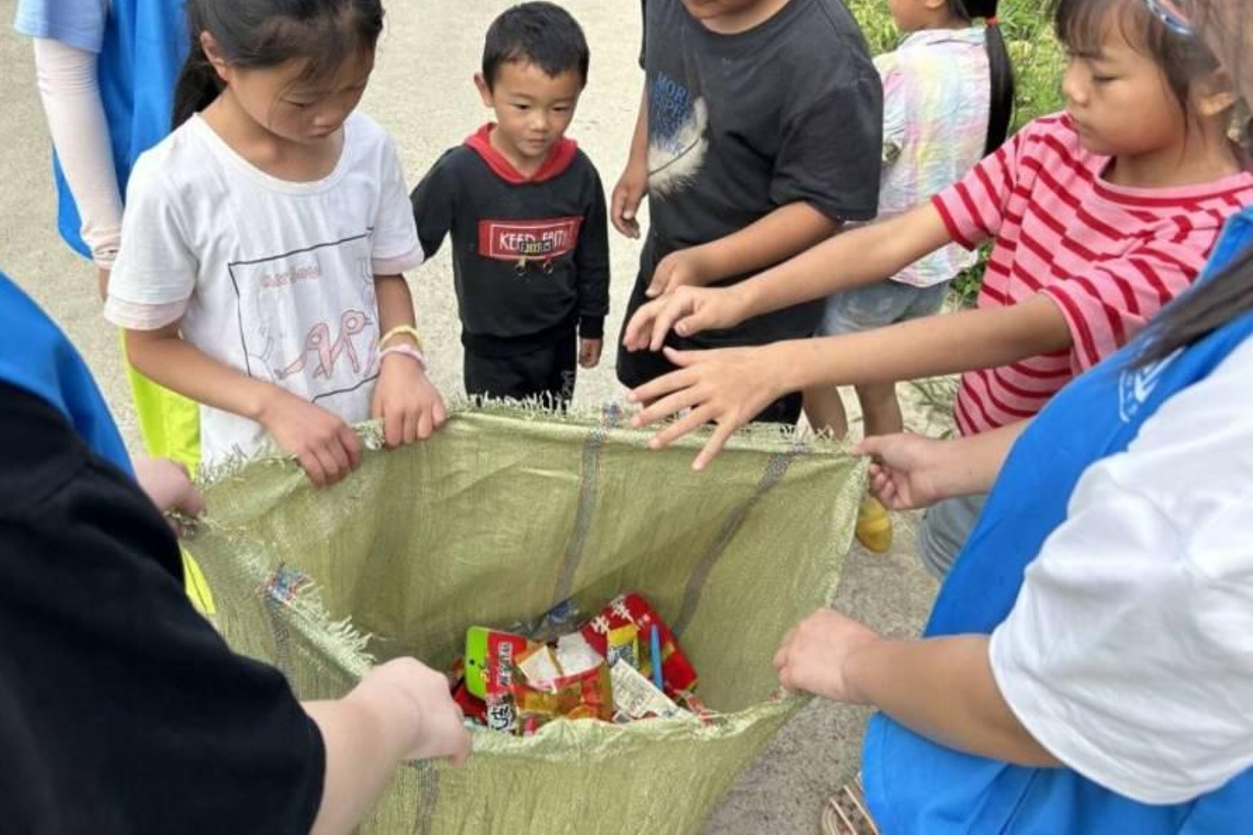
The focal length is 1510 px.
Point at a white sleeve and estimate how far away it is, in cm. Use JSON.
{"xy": [82, 140], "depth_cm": 160.4}
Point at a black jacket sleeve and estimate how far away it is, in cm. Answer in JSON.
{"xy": [593, 261], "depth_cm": 195.7}
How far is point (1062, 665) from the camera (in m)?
0.988
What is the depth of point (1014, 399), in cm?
159.0
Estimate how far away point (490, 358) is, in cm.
198.9
